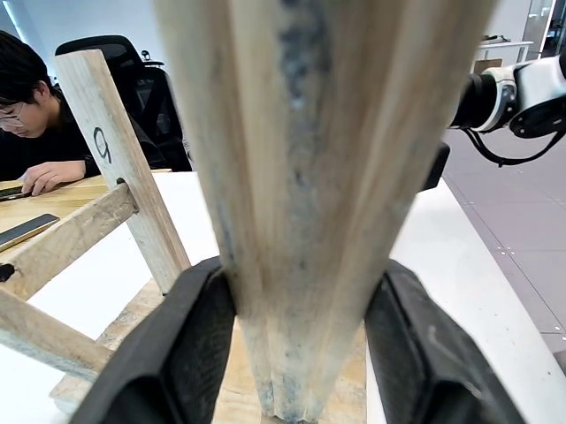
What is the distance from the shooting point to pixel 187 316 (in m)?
0.060

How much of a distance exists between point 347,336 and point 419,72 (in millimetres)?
76

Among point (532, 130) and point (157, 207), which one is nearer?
point (157, 207)

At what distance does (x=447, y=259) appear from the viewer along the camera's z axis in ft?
1.021

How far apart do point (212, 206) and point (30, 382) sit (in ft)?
0.996

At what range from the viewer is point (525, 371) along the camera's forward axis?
0.203 metres

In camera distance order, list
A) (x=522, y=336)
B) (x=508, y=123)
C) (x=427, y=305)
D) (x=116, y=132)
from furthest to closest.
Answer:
(x=508, y=123) → (x=522, y=336) → (x=116, y=132) → (x=427, y=305)

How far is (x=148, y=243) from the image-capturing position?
0.206 metres

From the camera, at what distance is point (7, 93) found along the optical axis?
68.7cm

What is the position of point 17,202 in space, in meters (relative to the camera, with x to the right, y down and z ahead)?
(-0.645, -0.070, 0.626)

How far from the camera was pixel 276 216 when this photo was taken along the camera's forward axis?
5.9cm

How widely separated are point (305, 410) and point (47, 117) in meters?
1.067

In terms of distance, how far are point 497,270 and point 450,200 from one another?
0.158 m

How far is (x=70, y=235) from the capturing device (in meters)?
0.143

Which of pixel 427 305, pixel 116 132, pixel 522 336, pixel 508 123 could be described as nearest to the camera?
pixel 427 305

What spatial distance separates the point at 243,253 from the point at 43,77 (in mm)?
1064

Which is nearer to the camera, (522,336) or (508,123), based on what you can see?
(522,336)

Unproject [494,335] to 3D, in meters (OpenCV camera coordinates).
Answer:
(0.176, 0.089, 0.231)

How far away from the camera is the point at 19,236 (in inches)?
17.94

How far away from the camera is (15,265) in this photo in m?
0.125

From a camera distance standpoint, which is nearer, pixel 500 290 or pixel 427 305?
pixel 427 305

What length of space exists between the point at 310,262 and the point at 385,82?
0.131 feet

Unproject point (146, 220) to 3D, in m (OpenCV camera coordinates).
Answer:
(-0.104, -0.008, 0.194)
